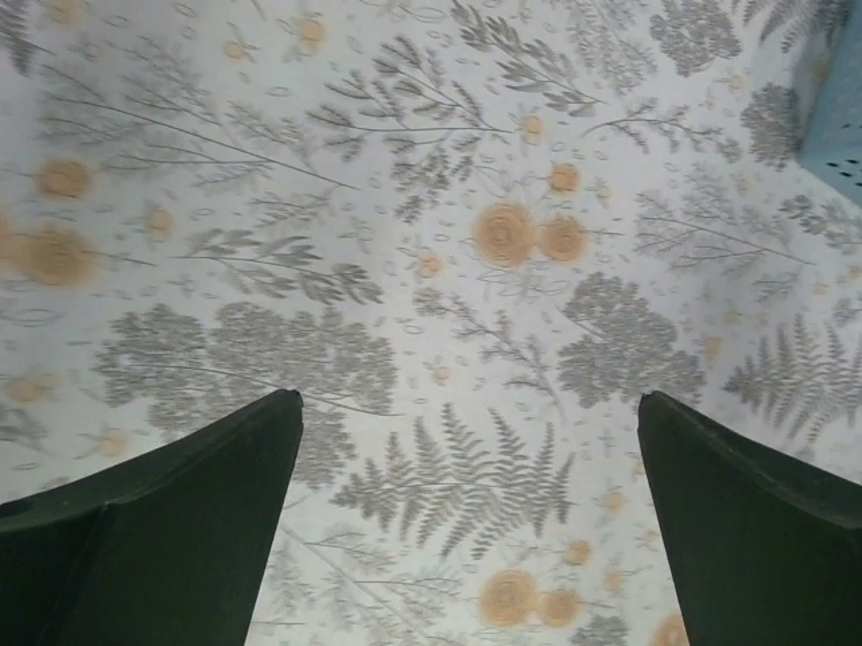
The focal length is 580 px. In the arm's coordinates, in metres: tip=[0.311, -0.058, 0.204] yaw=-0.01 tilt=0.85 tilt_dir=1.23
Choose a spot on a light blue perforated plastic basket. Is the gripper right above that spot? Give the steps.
Light blue perforated plastic basket: at (859, 154)
Going straight down, the gripper lands at: (358, 337)
Offset right in the image: about 0.327 m
Offset up in the image: about 0.118 m
Image right, in the arm's axes = (cos(yaw), sin(yaw)) = (cos(-0.01), sin(-0.01)) = (1.000, -0.010)
Image up, in the arm's axes = (-sin(yaw), cos(yaw)) = (0.010, 1.000)
Move = offset right * image right + offset up * image up = 0.327 * (1.000, -0.010) + 0.118 * (0.010, 1.000) = (0.328, 0.115) m
New position = tip + move = (0.311, -0.058) + (0.328, 0.115) = (0.639, 0.057) m
Length of the move = sqrt(0.328^2 + 0.115^2) = 0.348 m
Lined up (within 0.02 m)? 0.348 >= 0.02, so no
